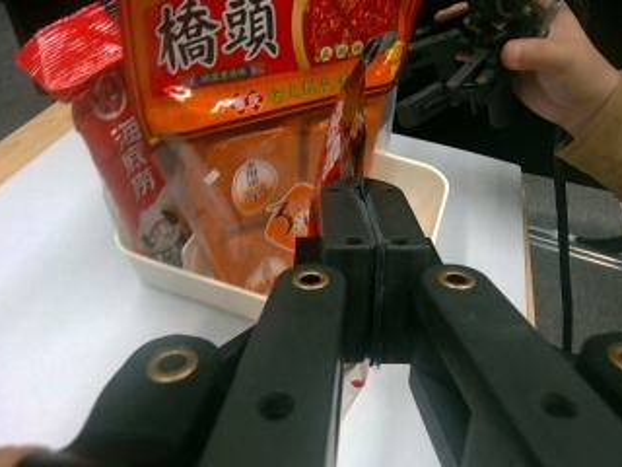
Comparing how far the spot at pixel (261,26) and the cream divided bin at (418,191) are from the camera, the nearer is the spot at pixel (261,26).
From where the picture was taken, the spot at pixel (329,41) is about 24.9 cm away.
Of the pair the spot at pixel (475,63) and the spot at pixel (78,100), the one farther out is the spot at pixel (475,63).
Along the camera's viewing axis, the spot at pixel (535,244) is 131.8 cm out.
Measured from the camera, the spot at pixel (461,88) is 33.2 cm away.
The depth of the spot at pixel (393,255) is 8.6 cm.
